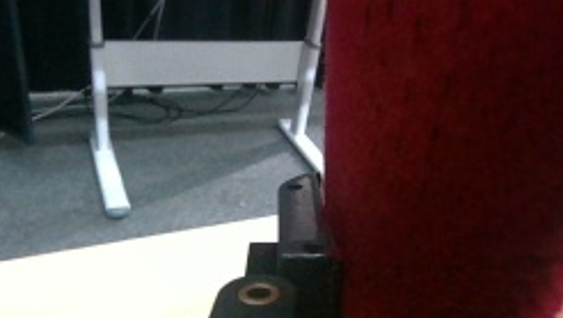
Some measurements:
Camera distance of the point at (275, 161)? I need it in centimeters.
183 centimeters.
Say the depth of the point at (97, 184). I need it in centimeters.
156 centimeters.
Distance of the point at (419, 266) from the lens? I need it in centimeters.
6 centimeters.
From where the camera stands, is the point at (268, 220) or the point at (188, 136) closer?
The point at (268, 220).
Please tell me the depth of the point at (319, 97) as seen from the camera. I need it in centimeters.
240 centimeters.
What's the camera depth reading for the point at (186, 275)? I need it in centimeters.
43 centimeters.
